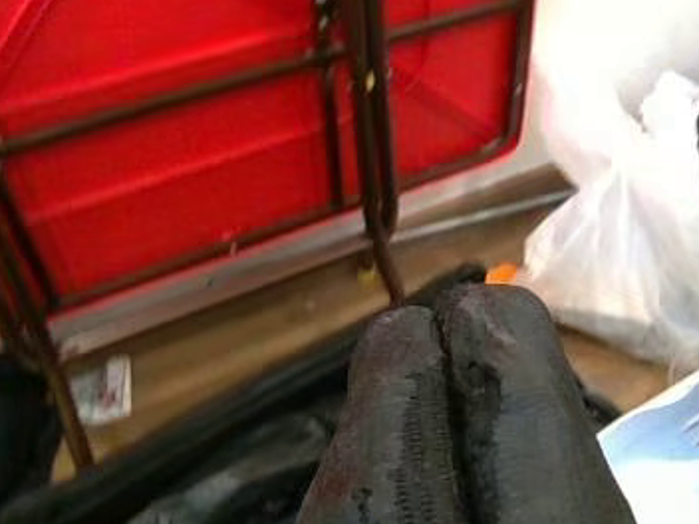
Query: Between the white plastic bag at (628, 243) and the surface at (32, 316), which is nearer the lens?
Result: The surface at (32, 316).
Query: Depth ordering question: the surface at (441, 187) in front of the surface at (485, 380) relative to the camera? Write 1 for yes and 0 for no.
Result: 0
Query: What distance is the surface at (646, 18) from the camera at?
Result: 109.9 cm.
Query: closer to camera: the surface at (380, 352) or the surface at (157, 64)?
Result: The surface at (380, 352).
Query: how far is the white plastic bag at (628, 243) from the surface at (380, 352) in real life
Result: 96.4 cm.
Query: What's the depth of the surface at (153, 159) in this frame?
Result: 82.1 cm.
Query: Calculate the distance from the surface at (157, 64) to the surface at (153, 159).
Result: 10.8 cm.
